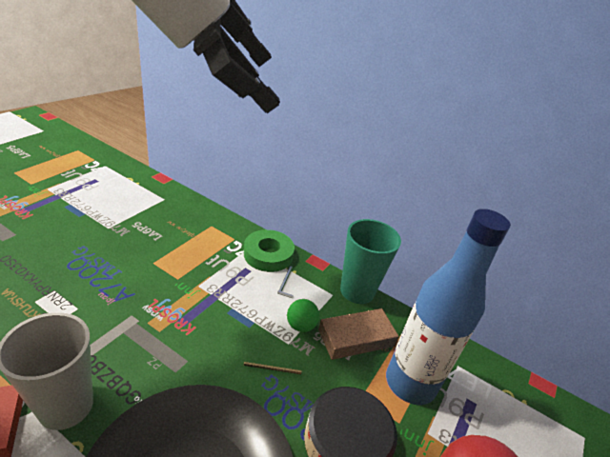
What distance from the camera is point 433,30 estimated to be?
68.5 centimetres

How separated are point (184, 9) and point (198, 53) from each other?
3.0cm

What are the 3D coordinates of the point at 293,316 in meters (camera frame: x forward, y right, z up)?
(0.513, -0.014, -0.103)

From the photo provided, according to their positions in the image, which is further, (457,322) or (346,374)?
(346,374)

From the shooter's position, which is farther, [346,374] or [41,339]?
[346,374]

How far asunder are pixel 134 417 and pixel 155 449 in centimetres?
3.6

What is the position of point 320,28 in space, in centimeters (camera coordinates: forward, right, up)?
(78.5, 2.8, 36.0)

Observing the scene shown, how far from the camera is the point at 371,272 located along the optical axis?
54.1cm

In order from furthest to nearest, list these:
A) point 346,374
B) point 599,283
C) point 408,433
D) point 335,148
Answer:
point 335,148, point 599,283, point 346,374, point 408,433

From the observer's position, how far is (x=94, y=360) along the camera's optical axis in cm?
46.4

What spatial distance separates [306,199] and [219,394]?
60.4 cm

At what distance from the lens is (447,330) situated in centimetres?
40.3

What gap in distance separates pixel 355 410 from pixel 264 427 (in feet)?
0.290

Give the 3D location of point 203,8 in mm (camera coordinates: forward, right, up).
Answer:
(310, -72, 156)

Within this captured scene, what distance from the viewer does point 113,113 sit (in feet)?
8.457

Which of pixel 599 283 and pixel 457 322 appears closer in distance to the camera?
pixel 457 322

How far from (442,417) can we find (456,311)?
15.0 centimetres

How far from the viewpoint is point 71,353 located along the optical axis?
0.414 m

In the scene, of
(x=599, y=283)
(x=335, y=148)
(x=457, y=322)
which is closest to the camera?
(x=457, y=322)

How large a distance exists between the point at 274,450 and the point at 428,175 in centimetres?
55.8

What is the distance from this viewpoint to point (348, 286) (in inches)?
22.55

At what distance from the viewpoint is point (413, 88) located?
0.742m

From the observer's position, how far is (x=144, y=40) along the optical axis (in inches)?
41.07
